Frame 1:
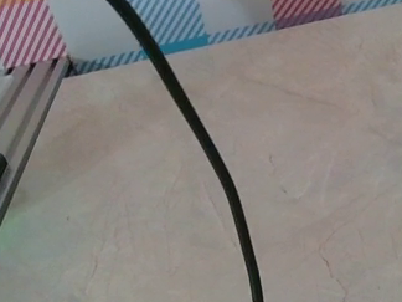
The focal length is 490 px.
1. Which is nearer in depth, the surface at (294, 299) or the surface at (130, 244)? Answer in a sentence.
The surface at (294, 299) is closer to the camera.
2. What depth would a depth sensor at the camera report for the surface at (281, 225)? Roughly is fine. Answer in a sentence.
It's about 31 cm away.
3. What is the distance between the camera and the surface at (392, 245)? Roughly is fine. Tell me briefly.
Around 27 cm.
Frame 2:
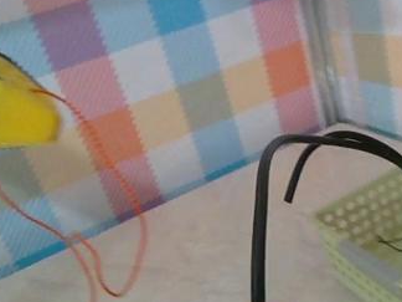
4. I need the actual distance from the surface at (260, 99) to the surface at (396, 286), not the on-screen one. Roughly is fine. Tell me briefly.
Around 58 cm, point to point.
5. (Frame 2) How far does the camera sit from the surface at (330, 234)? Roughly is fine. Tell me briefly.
45 cm or so.
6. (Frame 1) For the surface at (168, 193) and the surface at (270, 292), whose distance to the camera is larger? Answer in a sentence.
It would be the surface at (168, 193).
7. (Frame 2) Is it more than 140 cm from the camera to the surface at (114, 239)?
No.
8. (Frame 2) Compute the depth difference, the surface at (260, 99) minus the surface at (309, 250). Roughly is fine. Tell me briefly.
33 cm more distance.
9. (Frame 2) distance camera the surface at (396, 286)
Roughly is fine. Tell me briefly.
37 cm or so.
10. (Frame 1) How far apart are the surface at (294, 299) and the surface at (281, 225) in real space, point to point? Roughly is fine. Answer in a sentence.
It comes to 6 cm.
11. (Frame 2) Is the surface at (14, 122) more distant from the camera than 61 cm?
No.
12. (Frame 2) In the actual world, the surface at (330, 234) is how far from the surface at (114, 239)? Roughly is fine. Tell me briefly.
~40 cm
